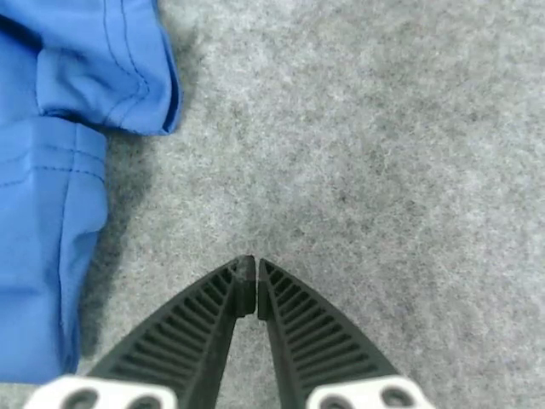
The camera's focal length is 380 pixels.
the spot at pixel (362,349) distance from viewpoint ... 0.089m
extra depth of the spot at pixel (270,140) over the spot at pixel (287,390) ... 0.056m
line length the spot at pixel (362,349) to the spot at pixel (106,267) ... 0.096m
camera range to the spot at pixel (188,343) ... 0.090m
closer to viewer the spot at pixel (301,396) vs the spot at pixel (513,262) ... the spot at pixel (301,396)
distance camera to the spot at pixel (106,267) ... 0.138m
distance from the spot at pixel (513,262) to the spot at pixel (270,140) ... 0.097m
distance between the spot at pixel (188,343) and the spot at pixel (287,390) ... 0.025m
